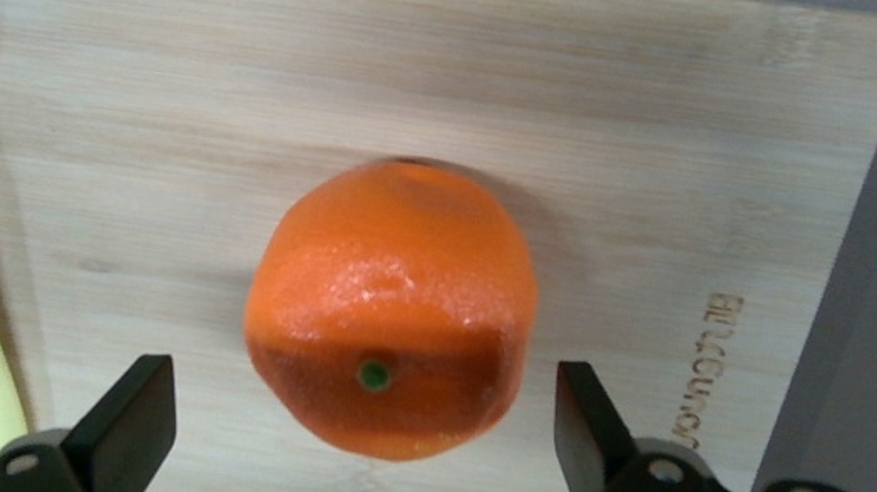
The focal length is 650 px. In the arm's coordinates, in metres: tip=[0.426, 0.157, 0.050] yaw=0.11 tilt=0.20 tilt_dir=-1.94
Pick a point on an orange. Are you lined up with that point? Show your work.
Orange: at (392, 302)
Where the gripper would land: (366, 396)
Error right in the image ≈ 0.010 m
Error up in the image ≈ 0.032 m
Image right, in the arm's axes = (cos(yaw), sin(yaw)) = (cos(0.11), sin(0.11)) = (0.994, 0.110)
Image up, in the arm's axes = (-sin(yaw), cos(yaw)) = (-0.110, 0.994)
Move = error right × image right + error up × image up = 0.010 × (0.994, 0.110) + 0.032 × (-0.110, 0.994) = (0.006, 0.033) m
Target = tip + move = (0.426, 0.157) + (0.006, 0.033) = (0.432, 0.190) m
Length of the move = √(0.006² + 0.033²) = 0.034 m
Lined up (within 0.02 m)? 0.034 ≥ 0.02, so no
